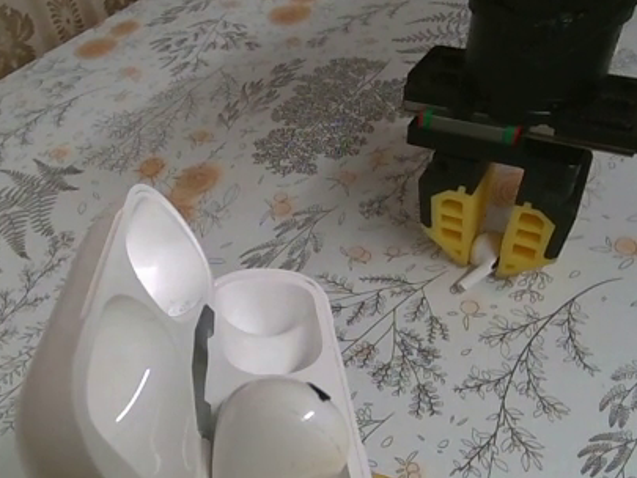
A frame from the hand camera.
**Of the surface at [559, 261] and the white charging case at [276, 378], which lies nearer to the camera?**
The white charging case at [276, 378]

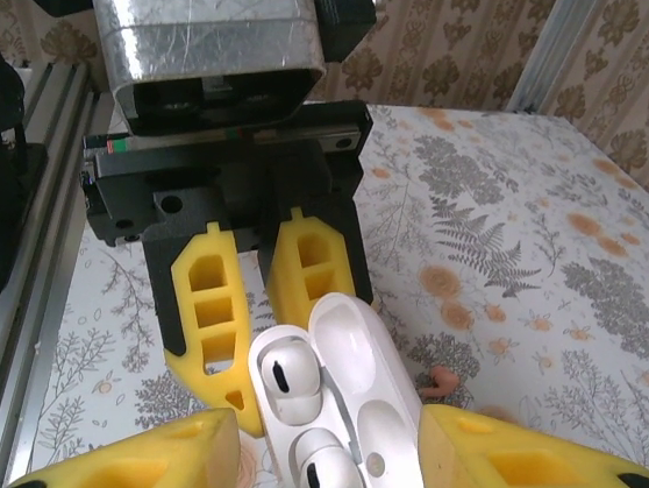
**Of the coral-pink earbud at [443, 381] and the case at [350, 408], which lies nearer to the camera?**
The case

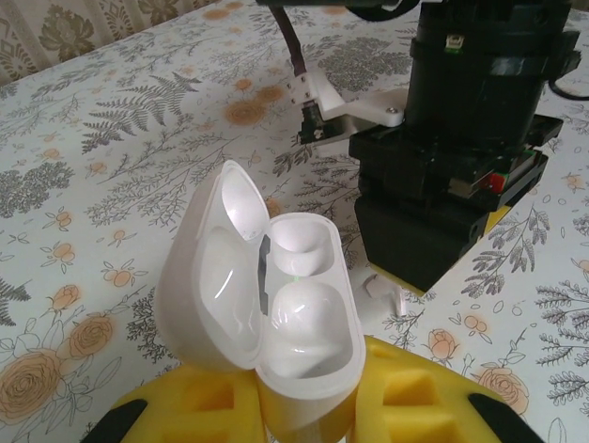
**Of the surface at [560, 66] and the charging case at [297, 324], which lies nearer to the camera?**
The charging case at [297, 324]

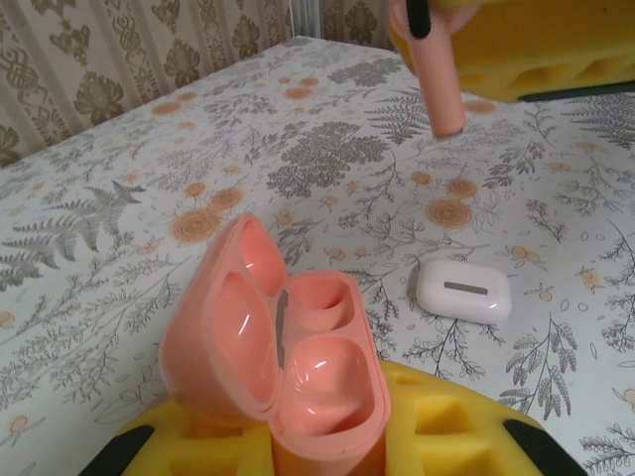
**Of the closed white case at [463, 290] and the coral-pink earbud at [442, 89], which lies nearer to the camera?**
The coral-pink earbud

